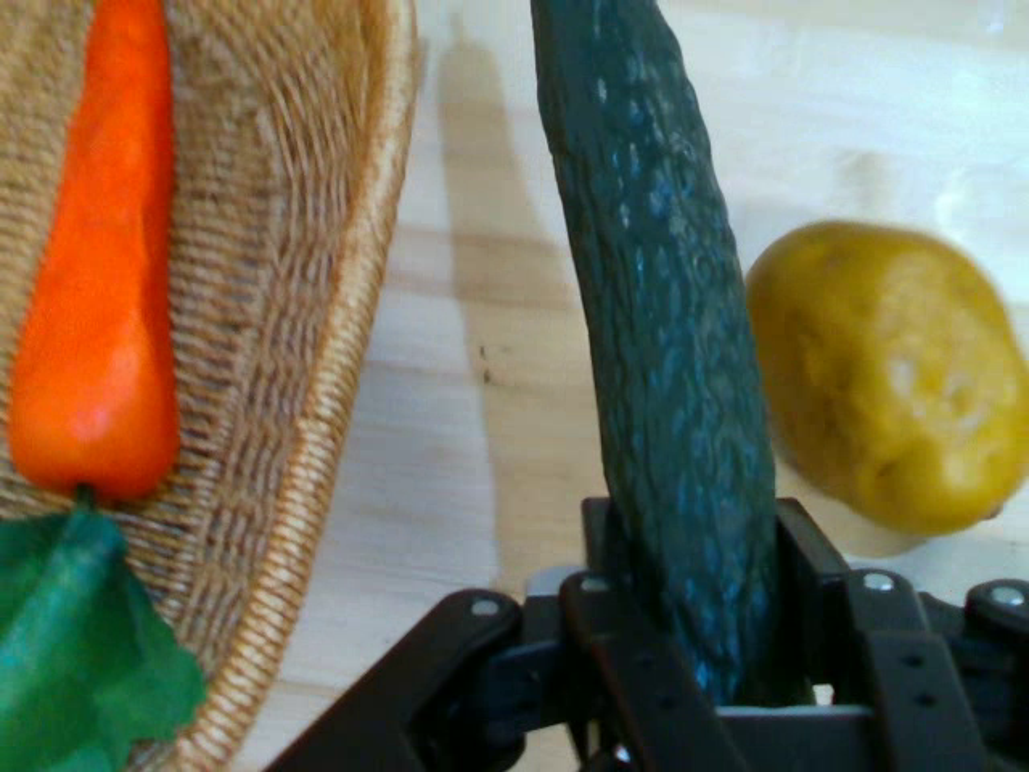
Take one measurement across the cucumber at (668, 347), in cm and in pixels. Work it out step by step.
Real span ≈ 2.6 cm
Edges: (593, 361), (749, 333)
Apparent span = √((749 − 593)² + (361 − 333)²) = 158 px
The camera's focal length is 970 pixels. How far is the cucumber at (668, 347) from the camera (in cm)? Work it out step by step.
Depth = focal length × real span / apparent span = 970 × 2.6 / 158 = 16.0 cm
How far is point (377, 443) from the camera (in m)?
0.287
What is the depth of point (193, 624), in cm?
26.3
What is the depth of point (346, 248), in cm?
22.2
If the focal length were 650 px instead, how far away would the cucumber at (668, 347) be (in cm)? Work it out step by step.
Depth = focal length × real span / apparent span = 650 × 2.6 / 158 = 10.7 cm
